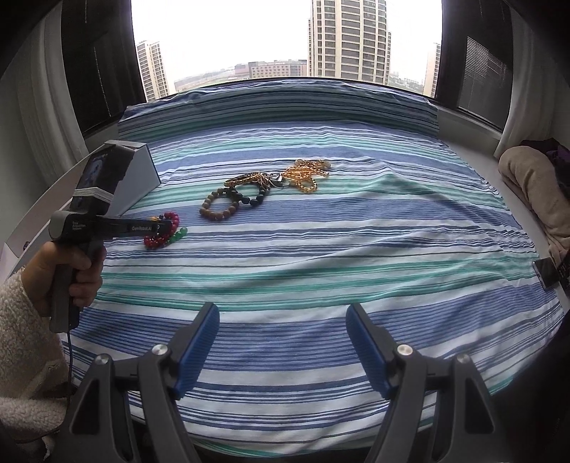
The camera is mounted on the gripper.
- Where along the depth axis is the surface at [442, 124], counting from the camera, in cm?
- Roughly 56.6 cm.
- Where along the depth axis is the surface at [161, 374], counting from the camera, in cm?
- Roughly 6.2 cm.
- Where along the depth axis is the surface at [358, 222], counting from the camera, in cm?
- Roughly 30.6 cm.
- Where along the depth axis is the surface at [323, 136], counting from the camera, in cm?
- Roughly 52.1 cm.
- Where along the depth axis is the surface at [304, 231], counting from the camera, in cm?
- Roughly 29.8 cm.
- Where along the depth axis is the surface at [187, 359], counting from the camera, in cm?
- Roughly 7.3 cm.
